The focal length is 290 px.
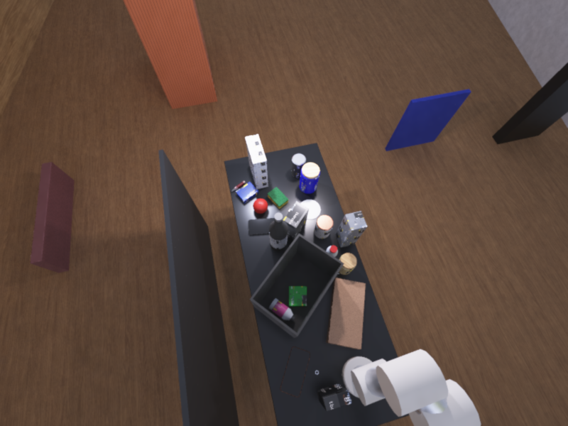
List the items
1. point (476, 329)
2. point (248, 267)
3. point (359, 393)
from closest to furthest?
point (359, 393), point (248, 267), point (476, 329)

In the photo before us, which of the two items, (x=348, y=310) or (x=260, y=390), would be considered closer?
(x=348, y=310)

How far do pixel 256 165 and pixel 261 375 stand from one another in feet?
4.272

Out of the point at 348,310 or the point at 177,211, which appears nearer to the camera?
the point at 348,310

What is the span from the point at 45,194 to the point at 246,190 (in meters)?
1.561

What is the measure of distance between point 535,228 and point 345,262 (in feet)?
6.482

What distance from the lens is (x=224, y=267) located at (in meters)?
2.027

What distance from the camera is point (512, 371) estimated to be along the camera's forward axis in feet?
5.841

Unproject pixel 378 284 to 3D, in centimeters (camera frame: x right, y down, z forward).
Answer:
(66.2, 49.8, 199.5)

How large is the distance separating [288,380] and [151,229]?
1.555m

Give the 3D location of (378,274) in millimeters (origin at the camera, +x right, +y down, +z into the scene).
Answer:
(666, 435, 2024)

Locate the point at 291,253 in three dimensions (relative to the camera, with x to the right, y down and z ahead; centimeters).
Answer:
(3.0, 16.7, 116.8)

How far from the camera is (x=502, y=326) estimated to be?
74.42 inches

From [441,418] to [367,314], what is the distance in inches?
22.48

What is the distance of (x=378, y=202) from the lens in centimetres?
226.7

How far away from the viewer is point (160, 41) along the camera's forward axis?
208.5 centimetres

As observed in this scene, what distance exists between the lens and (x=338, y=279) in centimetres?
118.7

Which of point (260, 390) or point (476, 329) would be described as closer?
point (260, 390)

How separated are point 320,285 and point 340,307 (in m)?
0.125

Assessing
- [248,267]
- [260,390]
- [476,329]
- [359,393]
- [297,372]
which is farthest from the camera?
[476,329]

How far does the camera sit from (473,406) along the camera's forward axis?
2.019 ft

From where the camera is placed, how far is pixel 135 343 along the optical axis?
181.1cm

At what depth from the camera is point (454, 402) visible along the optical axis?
0.621 meters
